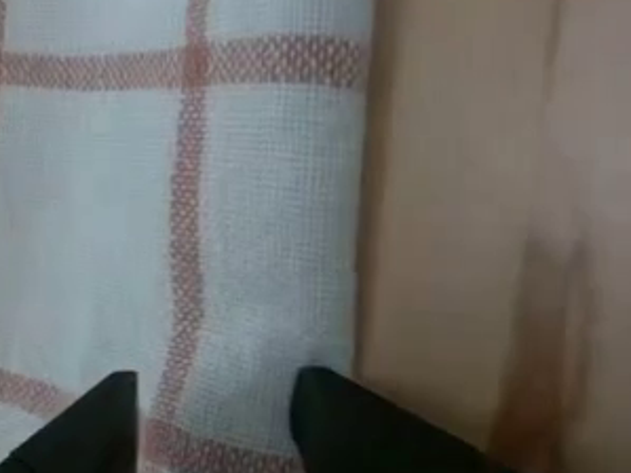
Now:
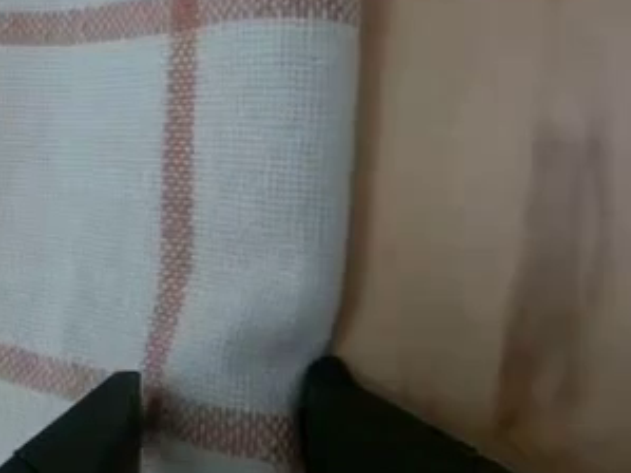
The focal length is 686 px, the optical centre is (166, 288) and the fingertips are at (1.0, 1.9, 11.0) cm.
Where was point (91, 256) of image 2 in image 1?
[106, 297]
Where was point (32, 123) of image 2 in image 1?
[51, 165]
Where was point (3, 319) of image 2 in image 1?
[21, 352]
